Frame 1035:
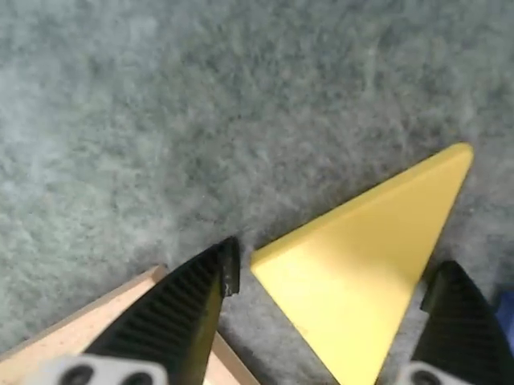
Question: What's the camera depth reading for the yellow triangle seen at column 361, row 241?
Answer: 4.1 inches, roughly.

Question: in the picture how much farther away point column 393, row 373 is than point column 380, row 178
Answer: Approximately 1.0 inches.

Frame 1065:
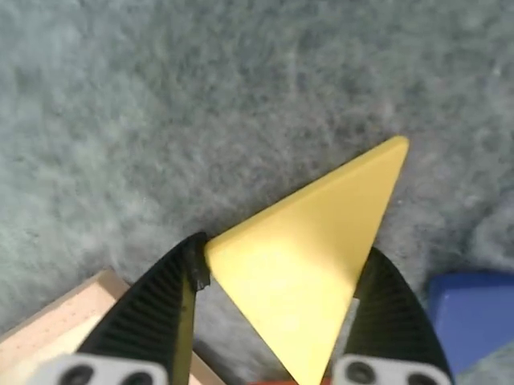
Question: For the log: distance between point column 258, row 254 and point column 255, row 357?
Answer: It's about 2.1 inches.

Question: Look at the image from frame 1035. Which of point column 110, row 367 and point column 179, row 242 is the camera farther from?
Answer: Point column 179, row 242 is the farther one.

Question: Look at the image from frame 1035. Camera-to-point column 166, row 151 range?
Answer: About 4.4 inches.

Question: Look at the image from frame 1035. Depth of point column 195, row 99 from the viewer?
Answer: Roughly 4.1 inches from the viewpoint.

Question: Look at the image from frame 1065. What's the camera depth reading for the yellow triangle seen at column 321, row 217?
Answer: 4.1 inches.

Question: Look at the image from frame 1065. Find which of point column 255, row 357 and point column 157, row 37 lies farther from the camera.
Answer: Point column 255, row 357 is further away.

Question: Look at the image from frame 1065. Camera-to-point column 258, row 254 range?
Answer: Estimated at 4.4 inches.

